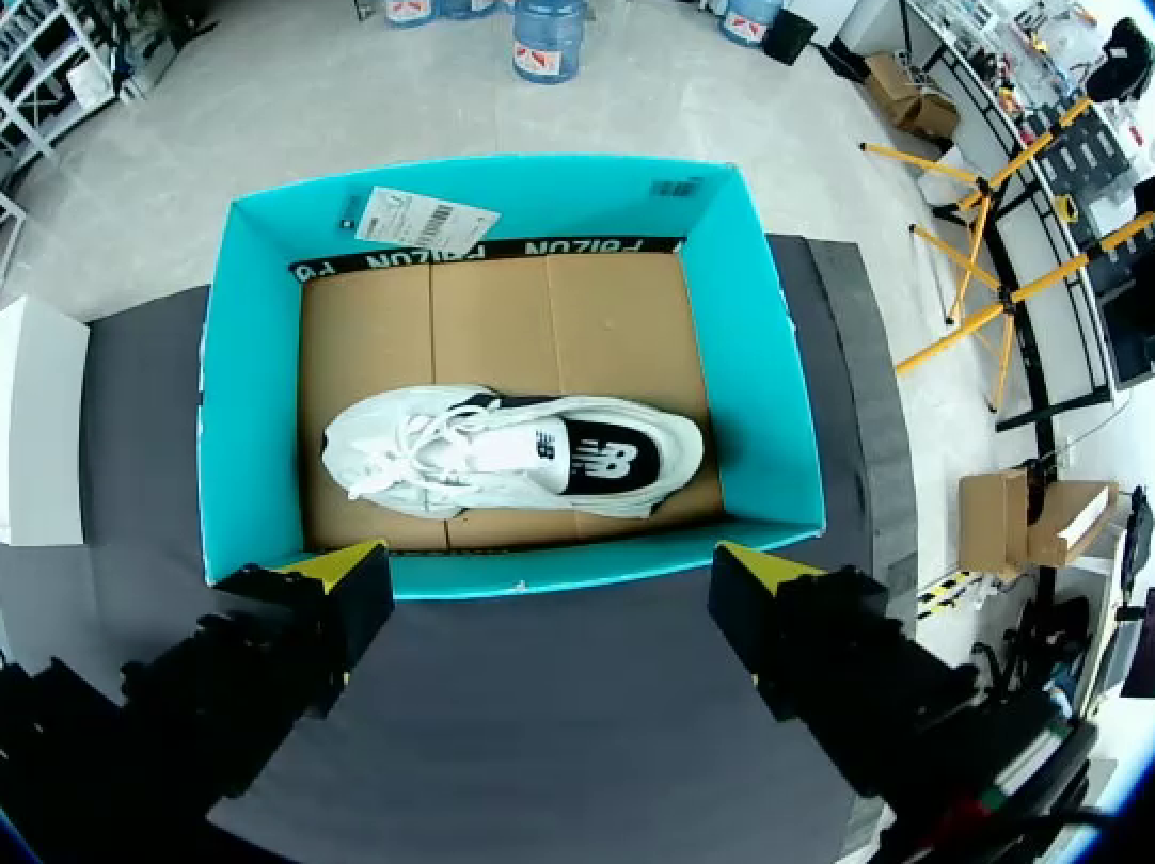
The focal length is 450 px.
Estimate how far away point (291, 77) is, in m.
1.445
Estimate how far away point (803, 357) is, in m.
0.444
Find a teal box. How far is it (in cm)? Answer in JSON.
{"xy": [280, 235], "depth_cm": 32.0}
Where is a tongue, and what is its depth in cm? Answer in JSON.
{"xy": [532, 449], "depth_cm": 30.1}
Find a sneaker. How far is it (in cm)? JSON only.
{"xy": [432, 453], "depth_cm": 30.1}
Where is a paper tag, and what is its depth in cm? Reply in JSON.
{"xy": [404, 218], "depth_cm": 33.6}
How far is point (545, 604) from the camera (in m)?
0.363
